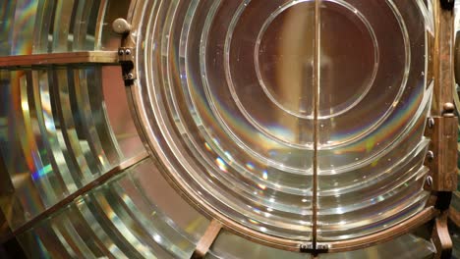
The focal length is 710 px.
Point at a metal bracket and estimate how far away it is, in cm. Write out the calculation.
Position in the image: (442, 152)
Endpoints: (441, 191), (446, 105)
Size in the image = √((446 − 441)² + (191 − 105)²) = 86 px
True size ≈ 10.8 cm
Depth = focal length × true size ÷ size in the image = 710 × 10.8 ÷ 86 = 89.2 cm
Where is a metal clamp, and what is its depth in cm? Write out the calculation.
Position in the image: (126, 50)
Endpoints: (122, 18), (130, 85)
Size in the image = √((130 − 122)² + (85 − 18)²) = 67 px
True size ≈ 9.4 cm
Depth = focal length × true size ÷ size in the image = 710 × 9.4 ÷ 67 = 99.6 cm
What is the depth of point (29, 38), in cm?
103.0
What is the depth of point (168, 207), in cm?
102.0
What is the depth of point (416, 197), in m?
0.959
